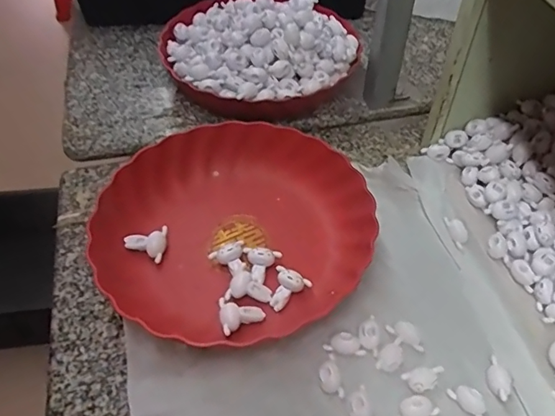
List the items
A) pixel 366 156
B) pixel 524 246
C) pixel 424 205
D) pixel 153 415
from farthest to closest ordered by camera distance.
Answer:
pixel 366 156, pixel 424 205, pixel 524 246, pixel 153 415

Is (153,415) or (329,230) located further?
(329,230)

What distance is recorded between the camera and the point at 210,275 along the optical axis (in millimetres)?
440

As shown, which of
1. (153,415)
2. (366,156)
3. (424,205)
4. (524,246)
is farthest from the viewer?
(366,156)

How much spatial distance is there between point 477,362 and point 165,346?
0.828 feet

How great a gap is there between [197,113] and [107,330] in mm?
288

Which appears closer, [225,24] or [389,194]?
[389,194]

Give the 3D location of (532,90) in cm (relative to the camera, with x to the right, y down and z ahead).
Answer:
(26.9, -12.4, 48.2)

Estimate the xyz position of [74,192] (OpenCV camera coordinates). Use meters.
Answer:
(-0.211, -0.016, 0.510)

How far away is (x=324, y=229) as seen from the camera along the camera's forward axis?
469 millimetres

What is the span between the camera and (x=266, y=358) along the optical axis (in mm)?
380

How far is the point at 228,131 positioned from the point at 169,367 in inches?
9.76

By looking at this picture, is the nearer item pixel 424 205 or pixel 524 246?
pixel 524 246

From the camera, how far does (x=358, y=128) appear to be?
584 millimetres

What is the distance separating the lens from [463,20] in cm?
41.1

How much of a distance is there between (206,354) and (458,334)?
0.21 m

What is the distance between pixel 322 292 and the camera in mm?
413

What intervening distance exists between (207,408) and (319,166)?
25.5 centimetres

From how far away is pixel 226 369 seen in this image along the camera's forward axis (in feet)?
1.22

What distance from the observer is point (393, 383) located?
14.27 inches

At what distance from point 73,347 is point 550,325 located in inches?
15.43

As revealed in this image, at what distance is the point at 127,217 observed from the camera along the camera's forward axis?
456 millimetres

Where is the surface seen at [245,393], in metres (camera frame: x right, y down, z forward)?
(-0.024, 0.141, 0.362)
